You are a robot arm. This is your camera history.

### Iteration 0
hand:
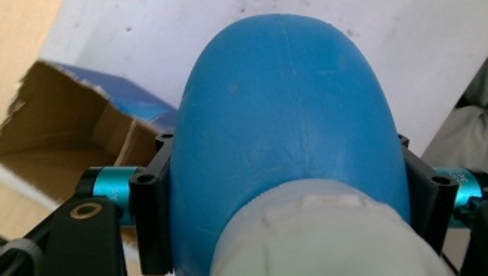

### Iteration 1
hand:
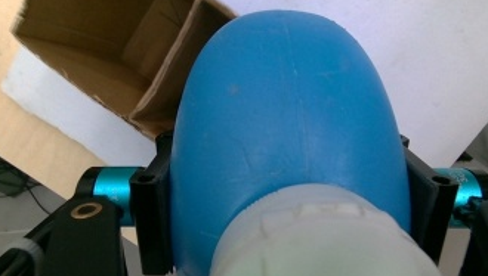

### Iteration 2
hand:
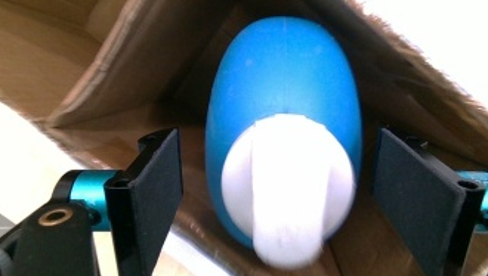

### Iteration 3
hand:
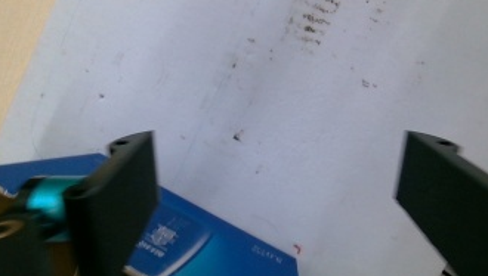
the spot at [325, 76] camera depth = 33 cm
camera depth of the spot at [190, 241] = 26 cm
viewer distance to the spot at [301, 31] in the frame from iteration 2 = 11 cm
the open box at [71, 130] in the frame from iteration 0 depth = 38 cm
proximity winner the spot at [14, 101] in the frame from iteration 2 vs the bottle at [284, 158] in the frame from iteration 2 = the bottle at [284, 158] in the frame from iteration 2
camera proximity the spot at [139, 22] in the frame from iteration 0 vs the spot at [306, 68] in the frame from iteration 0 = the spot at [306, 68] in the frame from iteration 0
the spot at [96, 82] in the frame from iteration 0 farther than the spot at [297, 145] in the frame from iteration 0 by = 21 cm
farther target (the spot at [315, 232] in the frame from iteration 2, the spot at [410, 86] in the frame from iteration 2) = the spot at [410, 86] in the frame from iteration 2
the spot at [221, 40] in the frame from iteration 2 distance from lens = 25 cm
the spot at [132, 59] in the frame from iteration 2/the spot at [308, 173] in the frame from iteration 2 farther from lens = the spot at [132, 59] in the frame from iteration 2
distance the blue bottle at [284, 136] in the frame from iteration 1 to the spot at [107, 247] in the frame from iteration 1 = 4 cm
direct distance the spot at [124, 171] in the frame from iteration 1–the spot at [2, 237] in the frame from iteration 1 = 150 cm
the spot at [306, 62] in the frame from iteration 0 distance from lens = 8 cm
